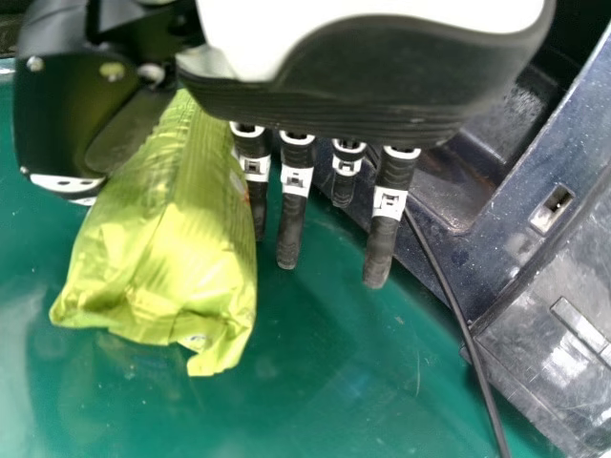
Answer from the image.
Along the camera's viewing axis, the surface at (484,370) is 15 cm out.
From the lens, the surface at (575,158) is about 14 cm away.
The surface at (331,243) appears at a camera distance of 19 cm.
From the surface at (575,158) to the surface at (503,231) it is 5 cm.
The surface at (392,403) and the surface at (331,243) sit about 9 cm from each other.
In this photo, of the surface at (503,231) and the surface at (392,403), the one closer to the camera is the surface at (392,403).
